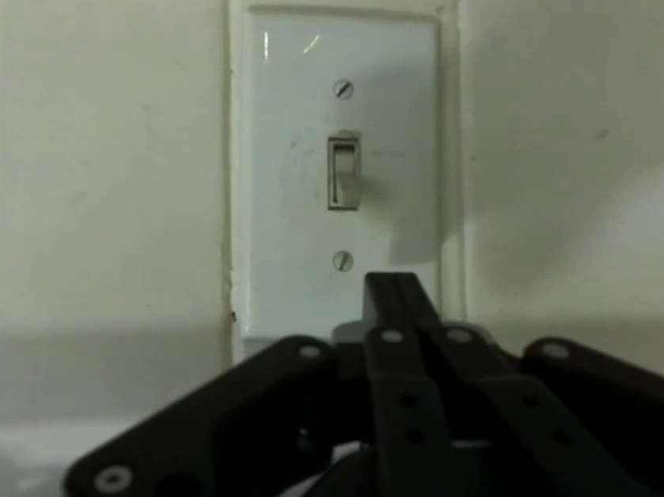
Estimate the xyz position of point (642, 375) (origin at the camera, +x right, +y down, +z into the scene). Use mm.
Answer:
(60, 25, 118)

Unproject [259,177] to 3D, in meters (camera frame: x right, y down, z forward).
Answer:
(-0.025, -0.024, 0.199)

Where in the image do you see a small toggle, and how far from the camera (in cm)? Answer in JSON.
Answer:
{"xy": [347, 187], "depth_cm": 20.3}

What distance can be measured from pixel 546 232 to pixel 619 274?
31 mm

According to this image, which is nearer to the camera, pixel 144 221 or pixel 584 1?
pixel 144 221

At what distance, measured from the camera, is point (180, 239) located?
0.195 metres

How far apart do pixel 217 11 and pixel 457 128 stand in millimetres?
95

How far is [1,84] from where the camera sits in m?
0.188

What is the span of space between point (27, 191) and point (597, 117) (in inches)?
8.03

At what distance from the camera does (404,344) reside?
125 millimetres

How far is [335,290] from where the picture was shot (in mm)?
200

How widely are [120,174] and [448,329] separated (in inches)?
4.83

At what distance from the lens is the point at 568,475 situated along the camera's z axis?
0.268ft

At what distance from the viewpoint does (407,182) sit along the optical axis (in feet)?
0.680

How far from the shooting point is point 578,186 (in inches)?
8.68

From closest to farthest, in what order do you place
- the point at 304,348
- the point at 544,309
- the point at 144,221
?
1. the point at 304,348
2. the point at 144,221
3. the point at 544,309

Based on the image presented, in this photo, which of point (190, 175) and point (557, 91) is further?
point (557, 91)

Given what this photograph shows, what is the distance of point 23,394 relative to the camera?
18.3 cm
